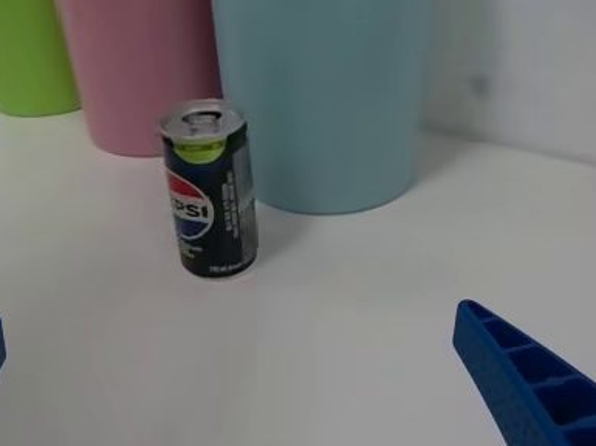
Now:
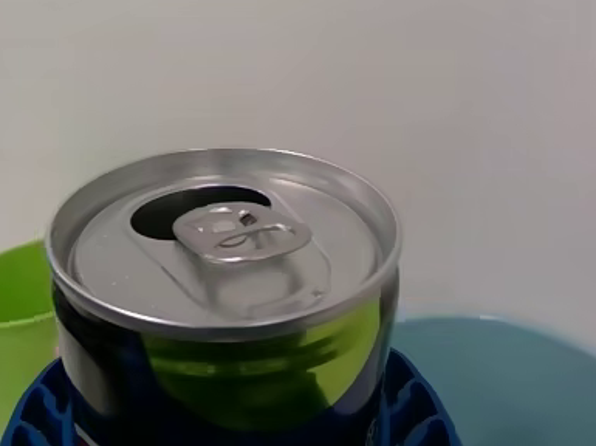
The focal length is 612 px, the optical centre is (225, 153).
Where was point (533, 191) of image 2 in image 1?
out of view
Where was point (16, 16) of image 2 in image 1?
out of view
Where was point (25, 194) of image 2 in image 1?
out of view
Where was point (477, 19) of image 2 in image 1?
out of view
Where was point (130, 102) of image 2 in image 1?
out of view
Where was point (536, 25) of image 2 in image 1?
out of view
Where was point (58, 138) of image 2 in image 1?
out of view
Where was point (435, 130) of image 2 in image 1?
out of view
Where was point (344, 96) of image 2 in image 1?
out of view
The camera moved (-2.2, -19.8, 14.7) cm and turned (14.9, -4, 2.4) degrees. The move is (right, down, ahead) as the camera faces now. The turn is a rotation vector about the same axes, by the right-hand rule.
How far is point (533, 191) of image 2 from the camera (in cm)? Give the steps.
In image 1: out of view, so can't triangulate
Depth by eye ≈ 32.3 cm
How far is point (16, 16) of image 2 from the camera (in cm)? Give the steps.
In image 1: out of view, so can't triangulate
Depth by eye ≈ 56.0 cm
